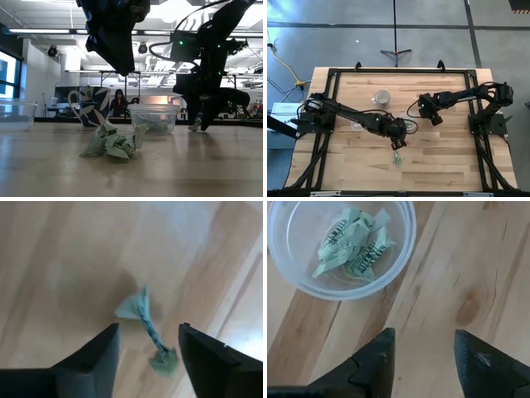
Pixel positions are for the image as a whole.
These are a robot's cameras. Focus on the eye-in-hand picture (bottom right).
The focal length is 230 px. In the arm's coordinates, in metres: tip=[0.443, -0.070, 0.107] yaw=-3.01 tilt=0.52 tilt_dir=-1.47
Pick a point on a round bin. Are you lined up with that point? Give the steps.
Round bin: at (341, 233)
Going straight down, the gripper lands at: (417, 342)
Offset right in the image ≈ -0.068 m
Offset up in the image ≈ 0.096 m
Image right, in the arm's axes = (cos(yaw), sin(yaw)) = (cos(-3.01), sin(-3.01)) = (-0.991, -0.131)
Image up, in the arm's axes = (-sin(yaw), cos(yaw)) = (0.131, -0.991)
Move = offset right × image right + offset up × image up = -0.068 × (-0.991, -0.131) + 0.096 × (0.131, -0.991) = (0.080, -0.086) m
Target = tip + move = (0.443, -0.070) + (0.080, -0.086) = (0.523, -0.156) m
Distance to move = √(0.080² + (-0.086)²) = 0.117 m
Lined up (within 0.02 m)? 0.117 ≥ 0.02, so no
